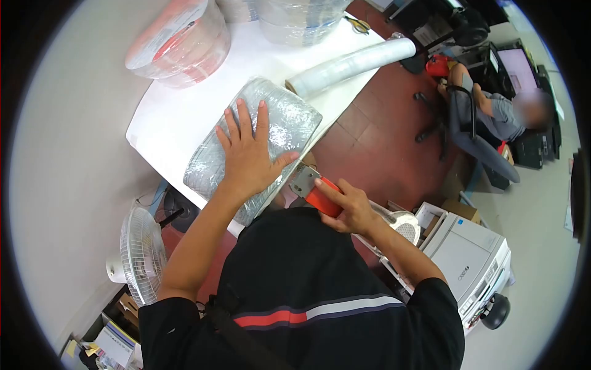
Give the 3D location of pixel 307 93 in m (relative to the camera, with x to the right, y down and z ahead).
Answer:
(0.024, -0.272, 0.458)

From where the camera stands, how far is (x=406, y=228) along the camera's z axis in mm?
991

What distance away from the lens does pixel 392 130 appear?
1.268m

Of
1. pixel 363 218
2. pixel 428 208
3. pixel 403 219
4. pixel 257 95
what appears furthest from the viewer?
pixel 428 208

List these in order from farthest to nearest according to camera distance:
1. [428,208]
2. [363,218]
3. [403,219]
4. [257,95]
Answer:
[428,208], [403,219], [363,218], [257,95]

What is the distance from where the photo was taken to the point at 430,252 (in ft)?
3.365

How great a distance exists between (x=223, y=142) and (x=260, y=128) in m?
0.077

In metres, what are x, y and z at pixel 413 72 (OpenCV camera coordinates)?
(1.005, -1.069, 1.159)

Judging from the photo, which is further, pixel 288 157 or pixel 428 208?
pixel 428 208

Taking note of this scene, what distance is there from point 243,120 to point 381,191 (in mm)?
1303

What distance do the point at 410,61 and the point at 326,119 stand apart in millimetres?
1445

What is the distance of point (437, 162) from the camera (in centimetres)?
135.0

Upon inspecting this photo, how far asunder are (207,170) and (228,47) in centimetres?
44.1

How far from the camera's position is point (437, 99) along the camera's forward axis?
1.207 m

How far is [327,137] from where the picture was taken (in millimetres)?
1268

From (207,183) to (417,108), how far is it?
1620mm

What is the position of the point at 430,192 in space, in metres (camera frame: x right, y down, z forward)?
(1.226, -0.022, 1.435)

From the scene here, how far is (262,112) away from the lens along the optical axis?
309 mm

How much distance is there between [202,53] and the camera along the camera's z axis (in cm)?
35.0

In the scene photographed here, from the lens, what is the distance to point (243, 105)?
1.012ft

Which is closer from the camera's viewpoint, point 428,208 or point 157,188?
point 157,188

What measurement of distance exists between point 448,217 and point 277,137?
1.335 metres
